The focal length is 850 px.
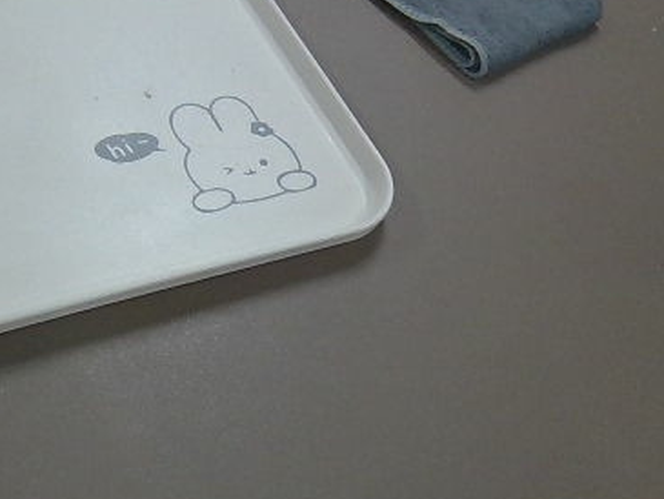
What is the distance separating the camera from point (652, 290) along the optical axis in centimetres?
40.1

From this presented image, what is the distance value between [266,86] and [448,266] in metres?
0.126

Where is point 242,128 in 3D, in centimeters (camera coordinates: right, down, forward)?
(-4.1, -5.5, 39.3)

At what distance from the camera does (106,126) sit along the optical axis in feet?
1.219

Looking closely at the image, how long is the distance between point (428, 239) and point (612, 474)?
125mm

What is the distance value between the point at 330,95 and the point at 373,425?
17.1 cm

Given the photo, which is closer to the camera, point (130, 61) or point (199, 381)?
point (199, 381)

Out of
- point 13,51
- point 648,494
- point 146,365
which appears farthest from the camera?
point 13,51

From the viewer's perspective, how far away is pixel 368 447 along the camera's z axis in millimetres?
308

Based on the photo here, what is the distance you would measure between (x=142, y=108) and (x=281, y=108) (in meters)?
0.065

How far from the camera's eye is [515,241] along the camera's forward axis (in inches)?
15.64

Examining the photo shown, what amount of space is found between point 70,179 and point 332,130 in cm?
12.6

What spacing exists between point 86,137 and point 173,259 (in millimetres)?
72

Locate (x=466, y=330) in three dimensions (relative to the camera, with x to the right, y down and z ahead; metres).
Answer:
(0.056, 0.034, 0.356)

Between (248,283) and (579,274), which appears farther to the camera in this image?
(579,274)

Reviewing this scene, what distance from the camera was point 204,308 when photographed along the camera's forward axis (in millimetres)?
327

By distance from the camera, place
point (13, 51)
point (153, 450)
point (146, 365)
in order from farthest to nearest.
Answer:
point (13, 51), point (146, 365), point (153, 450)

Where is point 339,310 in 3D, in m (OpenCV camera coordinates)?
(0.003, 0.025, 0.345)

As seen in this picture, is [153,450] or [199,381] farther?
[199,381]

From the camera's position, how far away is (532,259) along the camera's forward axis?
39.3 centimetres

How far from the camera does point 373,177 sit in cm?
39.0

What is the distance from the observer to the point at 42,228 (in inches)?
12.94

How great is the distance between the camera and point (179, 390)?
0.989 feet
